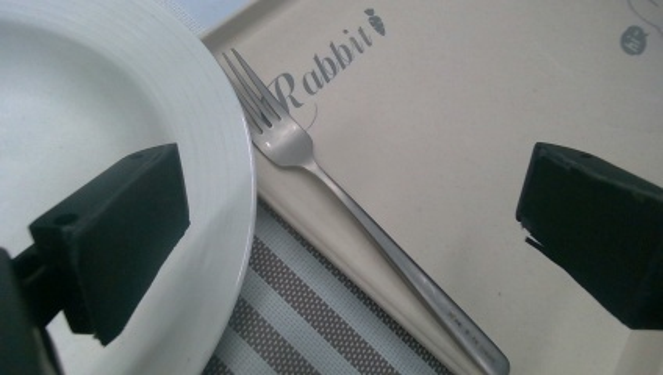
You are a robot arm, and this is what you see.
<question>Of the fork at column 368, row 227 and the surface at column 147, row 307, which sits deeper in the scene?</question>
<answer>The fork at column 368, row 227 is deeper.</answer>
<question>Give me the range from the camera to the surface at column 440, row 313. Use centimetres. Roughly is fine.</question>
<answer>The depth is 15 cm.</answer>
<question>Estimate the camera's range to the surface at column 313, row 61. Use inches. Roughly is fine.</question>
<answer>7 in from the camera.</answer>
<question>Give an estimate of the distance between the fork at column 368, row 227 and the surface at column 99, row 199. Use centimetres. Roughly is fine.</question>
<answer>Best guess: 12 cm.</answer>
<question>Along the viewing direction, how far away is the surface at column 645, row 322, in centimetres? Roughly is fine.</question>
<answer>6 cm, roughly.</answer>
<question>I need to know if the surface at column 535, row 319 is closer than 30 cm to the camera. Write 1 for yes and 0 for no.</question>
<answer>1</answer>
